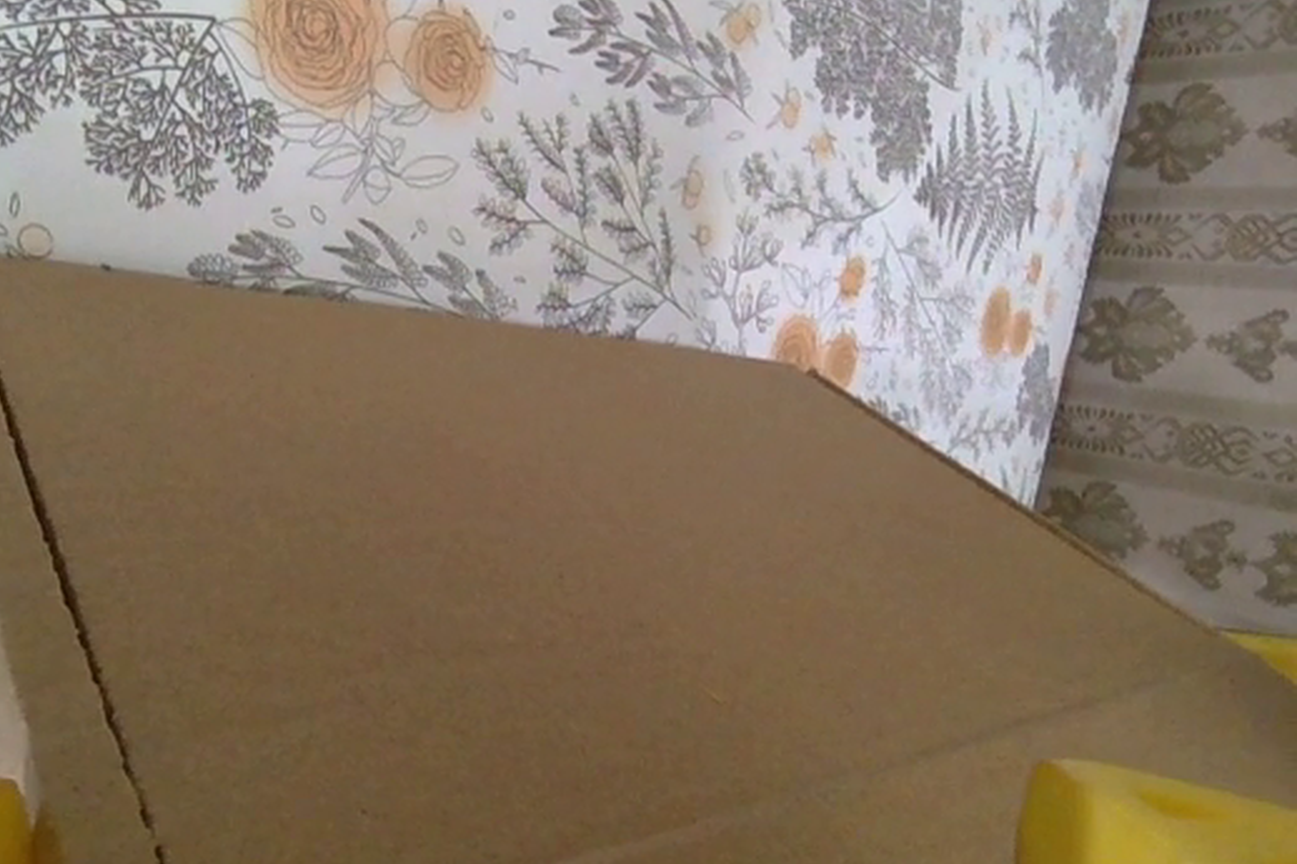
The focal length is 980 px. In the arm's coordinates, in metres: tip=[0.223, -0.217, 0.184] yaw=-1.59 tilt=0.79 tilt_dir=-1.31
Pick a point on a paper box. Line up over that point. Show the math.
Paper box: at (522, 584)
Where the gripper would land: (392, 738)
Gap right in the image ≈ 0.041 m
Gap up in the image ≈ 0.000 m
Image right, in the arm's axes = (cos(yaw), sin(yaw)) = (cos(-1.59), sin(-1.59)) = (-0.019, -1.000)
Image up, in the arm's axes = (-sin(yaw), cos(yaw)) = (1.000, -0.019)
Move = gap right · image right + gap up · image up = 0.041 · (-0.019, -1.000) + 0.000 · (1.000, -0.019) = (-0.001, -0.041) m
Goal = tip + move = (0.223, -0.217) + (-0.001, -0.041) = (0.222, -0.258) m
Length of the move = √((-0.001)² + (-0.041)²) = 0.041 m
Lined up before the move (within 0.02 m)? 0.041 ≥ 0.02, so no
